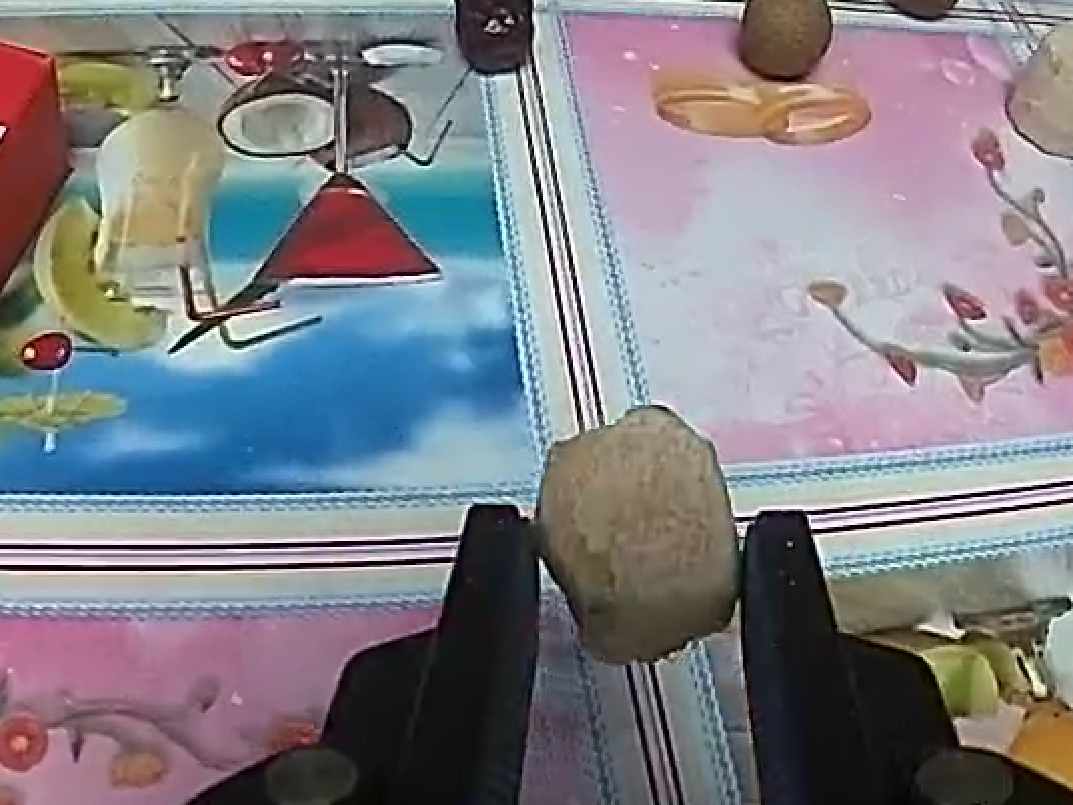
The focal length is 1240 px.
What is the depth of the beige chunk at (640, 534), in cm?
12.8
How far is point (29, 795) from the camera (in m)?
0.15
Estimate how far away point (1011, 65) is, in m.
0.32
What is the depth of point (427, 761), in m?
0.08
